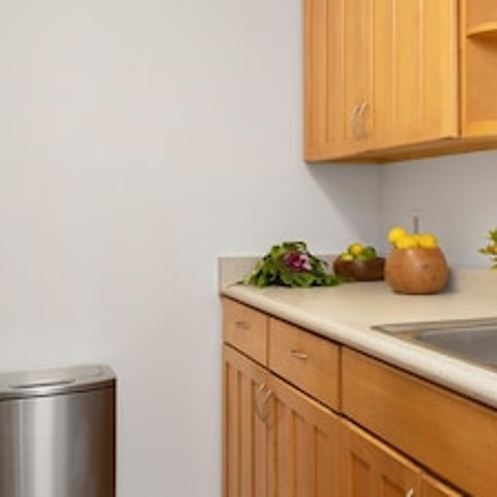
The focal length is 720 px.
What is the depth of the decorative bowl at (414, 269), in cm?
226.4
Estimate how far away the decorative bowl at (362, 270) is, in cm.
268.8
